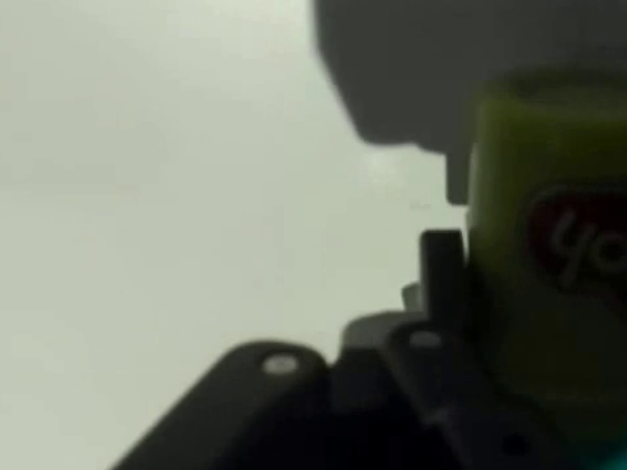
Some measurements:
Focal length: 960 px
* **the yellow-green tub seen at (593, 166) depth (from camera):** 14.0 cm
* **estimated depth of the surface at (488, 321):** 15.2 cm
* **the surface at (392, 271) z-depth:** 21.3 cm
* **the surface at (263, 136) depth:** 19.7 cm
